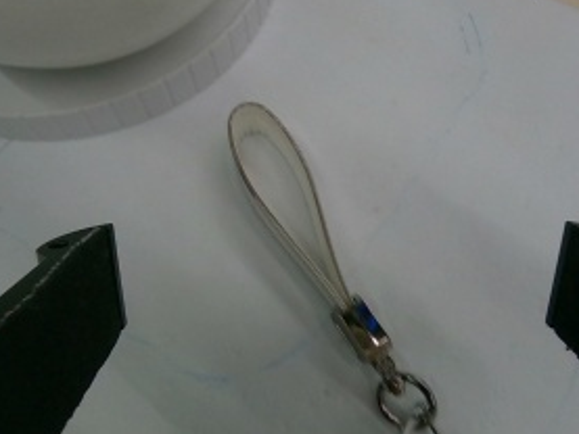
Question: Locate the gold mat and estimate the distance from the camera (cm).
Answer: I can't spot any gold mat.

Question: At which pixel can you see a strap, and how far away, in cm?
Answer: x=293, y=209, 15.5 cm

